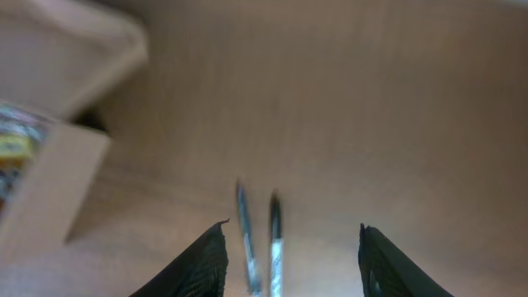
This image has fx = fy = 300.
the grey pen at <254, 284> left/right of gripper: Left.
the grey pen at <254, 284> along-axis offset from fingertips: 0.172 metres.
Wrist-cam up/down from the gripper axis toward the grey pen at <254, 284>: Down.
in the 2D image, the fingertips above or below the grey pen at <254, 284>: Above.
